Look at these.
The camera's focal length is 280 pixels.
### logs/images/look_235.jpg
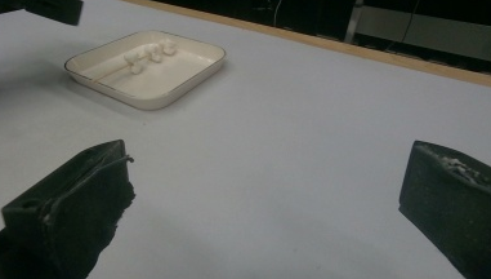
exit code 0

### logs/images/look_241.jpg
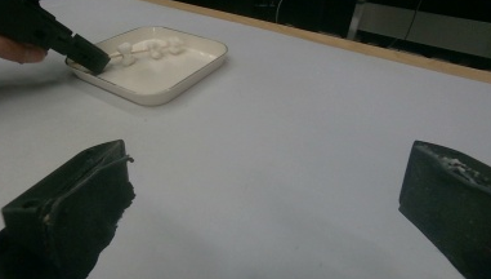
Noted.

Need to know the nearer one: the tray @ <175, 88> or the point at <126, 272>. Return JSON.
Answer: {"result": "point at <126, 272>"}
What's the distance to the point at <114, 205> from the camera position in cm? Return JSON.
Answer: {"result_cm": 7.5}
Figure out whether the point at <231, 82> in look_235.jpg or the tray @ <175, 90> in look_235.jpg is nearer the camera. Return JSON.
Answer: {"result": "tray @ <175, 90> in look_235.jpg"}
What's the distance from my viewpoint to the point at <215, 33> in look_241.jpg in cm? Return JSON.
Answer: {"result_cm": 43.8}
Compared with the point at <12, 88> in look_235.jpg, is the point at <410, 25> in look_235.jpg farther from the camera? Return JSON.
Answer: {"result": true}
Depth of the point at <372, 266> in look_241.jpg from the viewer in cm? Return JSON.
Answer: {"result_cm": 16.7}
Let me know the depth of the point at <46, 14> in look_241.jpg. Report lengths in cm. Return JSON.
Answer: {"result_cm": 25.2}
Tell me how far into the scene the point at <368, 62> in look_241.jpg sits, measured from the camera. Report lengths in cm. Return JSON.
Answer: {"result_cm": 37.9}
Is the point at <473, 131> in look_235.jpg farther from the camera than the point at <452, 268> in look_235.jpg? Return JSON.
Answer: {"result": true}
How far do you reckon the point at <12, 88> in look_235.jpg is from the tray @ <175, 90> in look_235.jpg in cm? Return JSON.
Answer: {"result_cm": 19.1}
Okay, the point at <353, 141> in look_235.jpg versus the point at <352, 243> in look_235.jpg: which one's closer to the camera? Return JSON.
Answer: {"result": "point at <352, 243> in look_235.jpg"}
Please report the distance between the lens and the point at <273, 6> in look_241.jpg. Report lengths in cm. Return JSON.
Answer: {"result_cm": 182.9}
